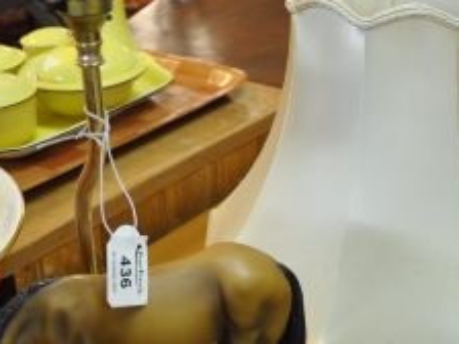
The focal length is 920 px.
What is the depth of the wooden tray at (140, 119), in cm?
102.1
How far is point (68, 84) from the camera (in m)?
0.94
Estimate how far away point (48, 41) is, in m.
1.05
